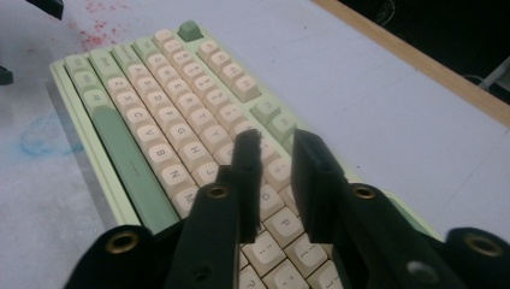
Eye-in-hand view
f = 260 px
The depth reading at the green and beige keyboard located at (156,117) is 19 centimetres.
